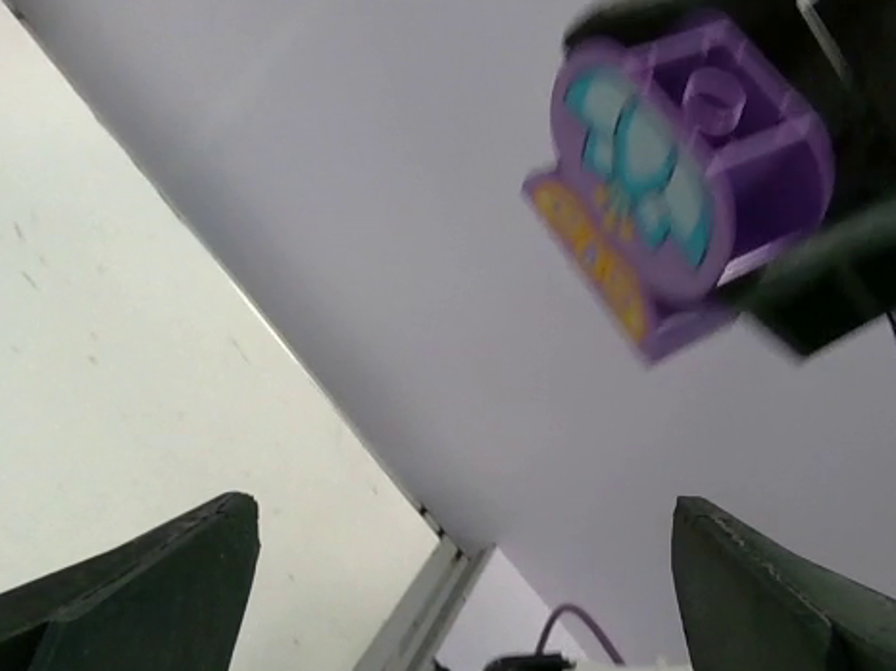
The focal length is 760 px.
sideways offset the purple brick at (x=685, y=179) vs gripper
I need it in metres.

Right 0.05 metres.

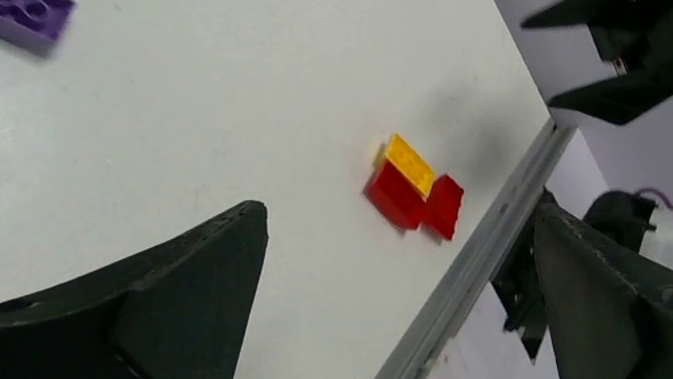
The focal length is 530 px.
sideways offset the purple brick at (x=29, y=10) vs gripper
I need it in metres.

Left 0.22 metres.

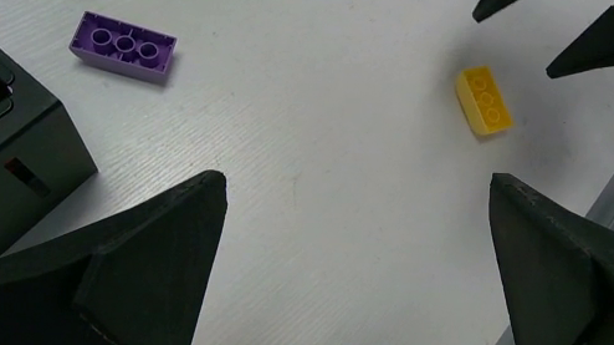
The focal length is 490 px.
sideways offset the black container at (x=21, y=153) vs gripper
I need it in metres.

Left 0.16 metres.

